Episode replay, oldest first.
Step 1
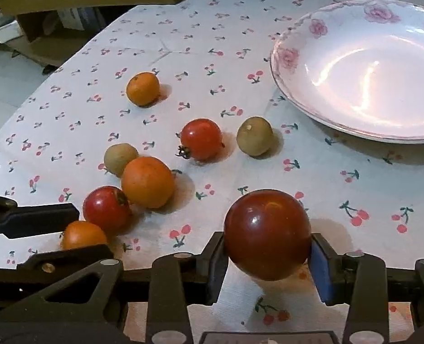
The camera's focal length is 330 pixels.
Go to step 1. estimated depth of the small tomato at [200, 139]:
228 millimetres
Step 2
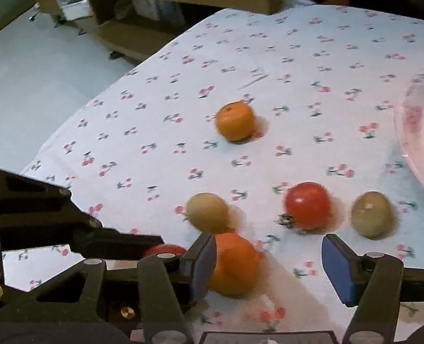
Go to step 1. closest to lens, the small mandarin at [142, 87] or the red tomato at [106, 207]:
the red tomato
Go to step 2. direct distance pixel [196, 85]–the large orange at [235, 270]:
206 millimetres
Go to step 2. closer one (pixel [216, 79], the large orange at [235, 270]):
the large orange at [235, 270]
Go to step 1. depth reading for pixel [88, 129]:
301 millimetres
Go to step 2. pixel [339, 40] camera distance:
309 millimetres
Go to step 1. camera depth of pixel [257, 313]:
164 millimetres
